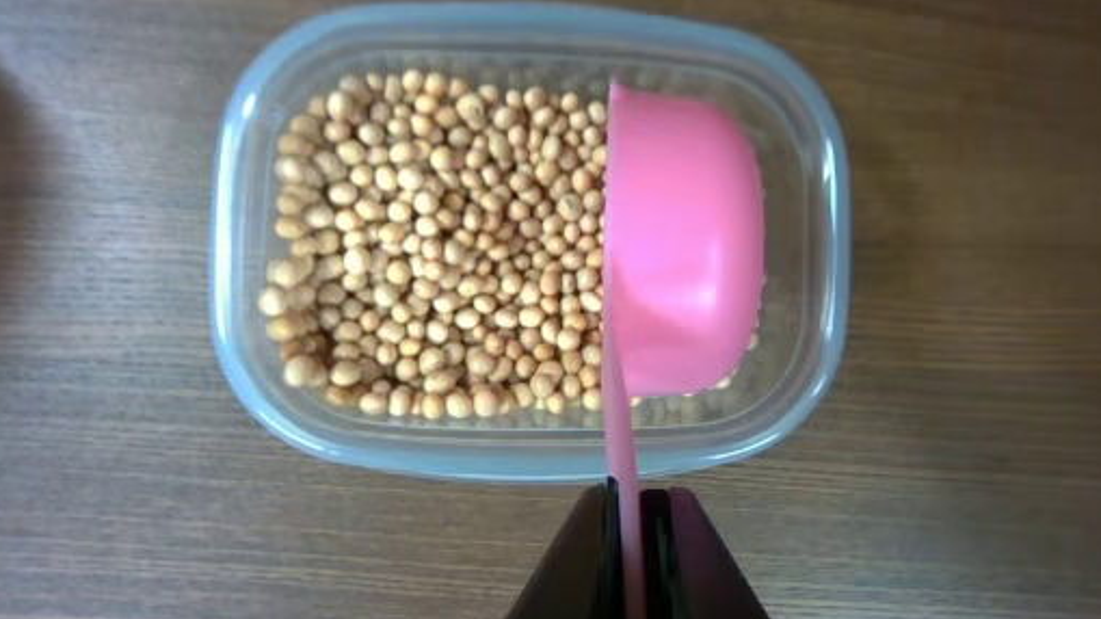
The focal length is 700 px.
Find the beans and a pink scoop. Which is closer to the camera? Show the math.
Beans: at (433, 247), depth: about 18.5 cm
Pink scoop: at (686, 247), depth: about 13.3 cm
Compare the depths: 13.3 < 18.5
Closer to the camera: pink scoop
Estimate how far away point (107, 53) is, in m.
0.233
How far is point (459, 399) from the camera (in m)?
0.185
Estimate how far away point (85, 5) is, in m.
0.233
